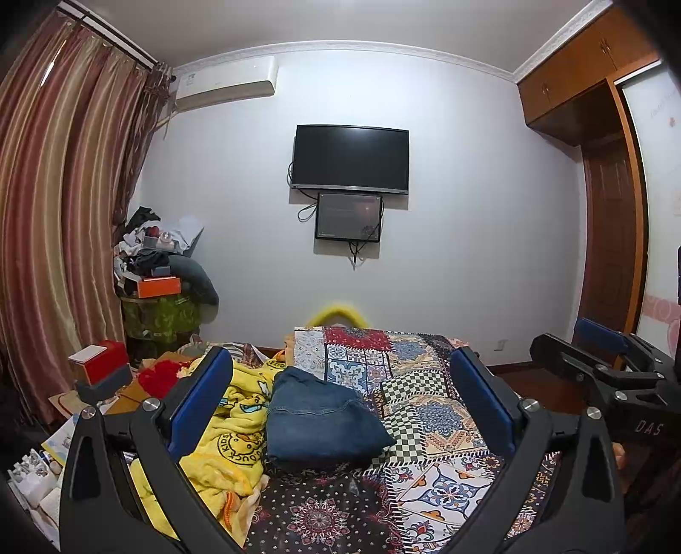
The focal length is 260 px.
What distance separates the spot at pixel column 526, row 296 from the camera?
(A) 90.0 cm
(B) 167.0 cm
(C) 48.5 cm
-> B
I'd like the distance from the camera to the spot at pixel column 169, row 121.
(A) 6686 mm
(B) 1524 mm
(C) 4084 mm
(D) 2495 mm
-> B
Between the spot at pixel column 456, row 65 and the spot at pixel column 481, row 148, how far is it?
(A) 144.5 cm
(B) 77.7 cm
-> B
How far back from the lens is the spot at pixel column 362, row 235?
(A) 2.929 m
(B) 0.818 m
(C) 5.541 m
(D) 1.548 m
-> D
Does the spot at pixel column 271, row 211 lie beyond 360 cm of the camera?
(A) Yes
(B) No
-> B
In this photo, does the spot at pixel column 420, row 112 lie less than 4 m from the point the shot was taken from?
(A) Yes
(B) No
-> A
